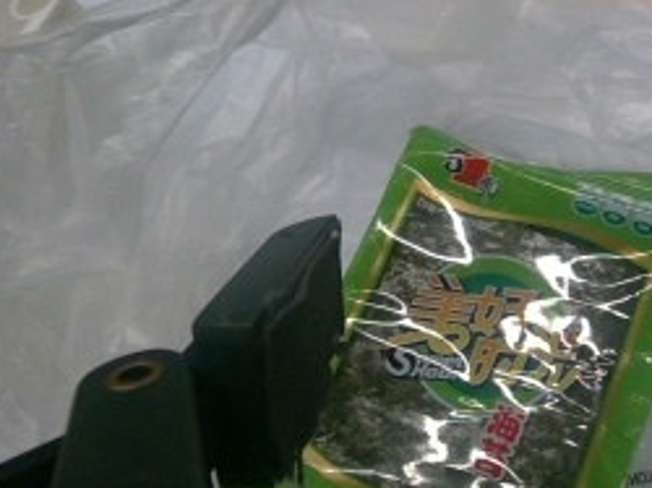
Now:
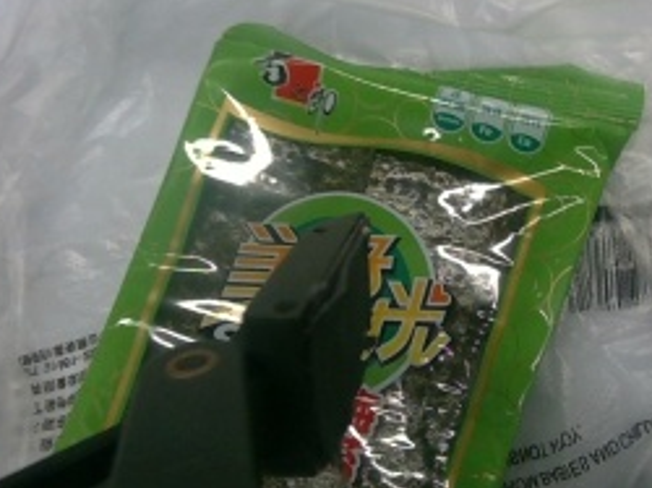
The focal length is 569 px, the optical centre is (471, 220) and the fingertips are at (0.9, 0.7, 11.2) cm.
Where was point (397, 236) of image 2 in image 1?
[540, 291]
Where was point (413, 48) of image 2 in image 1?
[547, 152]
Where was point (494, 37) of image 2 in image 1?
[614, 149]
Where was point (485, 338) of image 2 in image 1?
[608, 376]
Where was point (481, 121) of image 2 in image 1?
[611, 210]
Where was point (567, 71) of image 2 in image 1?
out of view
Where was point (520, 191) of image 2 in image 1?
[637, 263]
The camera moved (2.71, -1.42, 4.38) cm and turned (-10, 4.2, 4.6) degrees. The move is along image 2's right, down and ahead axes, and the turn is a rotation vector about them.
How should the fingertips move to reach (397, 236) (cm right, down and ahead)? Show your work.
In image 1: (540, 291)
Lens distortion: small
With the camera's turn undone = (540, 291) rotated by (10, -4.2, -4.6) degrees = (499, 187)
Parallax in x = 499 − 397 = 102 px
Pixels from centre = 499 − 471 = 28 px
Depth = (focal length × move right − pixels from centre × move ahead) / parallax = (569 × 2.71 − 28 × 4.38) / 102 = (1541.99 − 122.64) / 102 = 1419.35 / 102 = 13.9 cm
Right of the camera = (x − centre x) × depth / focal length = (397 − 471) × 13.9 / 569 = -1.8 cm
Down from the camera = (y − centre y) × depth / focal length = (236 − 220) × 13.9 / 569 = 0.4 cm
Offset = (right, down, depth) − fingertips = (-1.8, 0.4, 13.9) − (0.9, 0.7, 11.2) = (-2.7, -0.3, 2.7) cm
Would the fingertips close on that exact spot? no
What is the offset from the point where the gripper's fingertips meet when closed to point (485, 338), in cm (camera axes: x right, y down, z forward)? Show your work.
In image 1: (608, 376)
Lens distortion: small
With the camera's turn undone = (608, 376) rotated by (10, -4.2, -4.6) degrees = (569, 262)
Parallax in x = 569 − 485 = 84 px
Pixels from centre = 569 − 471 = 98 px
Depth = (focal length × move right − pixels from centre × move ahead) / parallax = (569 × 2.71 − 98 × 4.38) / 84 = (1541.99 − 429.24) / 84 = 1112.75 / 84 = 13.2 cm
Right of the camera = (x − centre x) × depth / focal length = (485 − 471) × 13.2 / 569 = 0.3 cm
Down from the camera = (y − centre y) × depth / focal length = (338 − 220) × 13.2 / 569 = 2.7 cm
Offset = (right, down, depth) − fingertips = (0.3, 2.7, 13.2) − (0.9, 0.7, 11.2) = (-0.6, 2.0, 2.0) cm
Would the fingertips close on that exact spot? no
